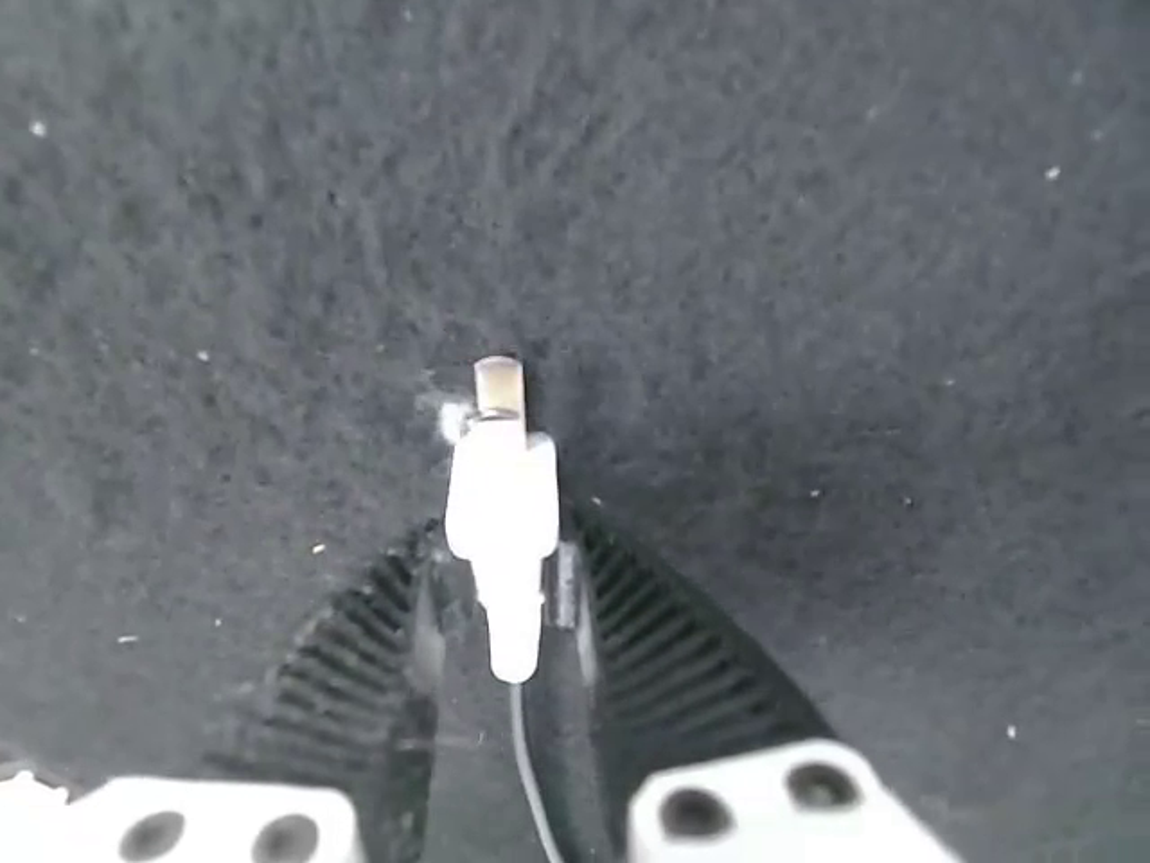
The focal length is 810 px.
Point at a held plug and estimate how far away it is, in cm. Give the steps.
Location: (502, 484)
Edges: (445, 523), (557, 517)
Size in the image = √((557 − 445)² + (523 − 517)²) = 112 px
True size ≈ 1.5 cm
Depth = focal length × true size / size in the image = 810 × 1.5 / 112 = 10.8 cm
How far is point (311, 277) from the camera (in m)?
0.106
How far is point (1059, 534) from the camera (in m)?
0.117
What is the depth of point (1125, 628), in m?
0.125
